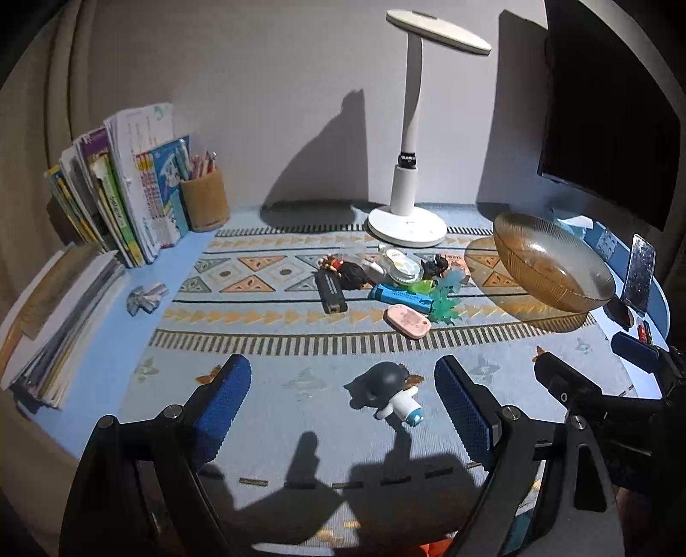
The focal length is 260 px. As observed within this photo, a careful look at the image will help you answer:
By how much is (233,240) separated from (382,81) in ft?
1.42

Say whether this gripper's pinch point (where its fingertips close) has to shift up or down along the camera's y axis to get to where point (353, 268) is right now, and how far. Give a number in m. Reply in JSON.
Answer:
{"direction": "up", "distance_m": 0.058}

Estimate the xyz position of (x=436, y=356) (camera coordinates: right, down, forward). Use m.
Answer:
(0.109, 0.080, 0.276)

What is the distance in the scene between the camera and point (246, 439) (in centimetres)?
20.1

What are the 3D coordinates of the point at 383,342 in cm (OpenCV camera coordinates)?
(5.0, 6.4, 29.4)

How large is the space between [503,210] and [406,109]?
14.78 inches

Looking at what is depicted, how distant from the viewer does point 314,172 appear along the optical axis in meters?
0.53

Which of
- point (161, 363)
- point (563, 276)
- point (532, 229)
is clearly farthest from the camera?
point (532, 229)

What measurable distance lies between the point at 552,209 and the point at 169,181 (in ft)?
3.05

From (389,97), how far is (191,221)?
0.49 m

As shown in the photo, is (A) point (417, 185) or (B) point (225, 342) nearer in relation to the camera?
(B) point (225, 342)

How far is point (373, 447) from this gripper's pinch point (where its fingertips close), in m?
0.13

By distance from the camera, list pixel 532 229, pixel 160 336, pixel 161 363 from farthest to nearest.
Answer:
pixel 532 229 > pixel 160 336 > pixel 161 363

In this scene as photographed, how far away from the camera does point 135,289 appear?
34.3 centimetres

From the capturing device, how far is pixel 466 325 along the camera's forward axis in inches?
12.16

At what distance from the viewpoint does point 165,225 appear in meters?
0.43

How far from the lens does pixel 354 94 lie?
0.42 metres

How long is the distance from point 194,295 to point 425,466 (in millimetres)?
366

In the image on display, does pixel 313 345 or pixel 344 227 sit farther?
pixel 344 227

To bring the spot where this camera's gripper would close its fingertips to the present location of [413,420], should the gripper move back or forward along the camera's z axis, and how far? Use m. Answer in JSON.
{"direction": "forward", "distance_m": 0.067}

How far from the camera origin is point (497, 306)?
13.16 inches

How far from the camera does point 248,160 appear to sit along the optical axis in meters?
0.50

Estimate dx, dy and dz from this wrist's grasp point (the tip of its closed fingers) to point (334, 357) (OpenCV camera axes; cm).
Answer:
(-0.6, 4.2, 14.7)

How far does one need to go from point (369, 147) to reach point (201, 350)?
0.48 metres

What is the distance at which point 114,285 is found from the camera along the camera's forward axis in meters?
0.33

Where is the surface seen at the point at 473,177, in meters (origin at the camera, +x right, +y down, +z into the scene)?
(0.312, -0.255, 0.524)
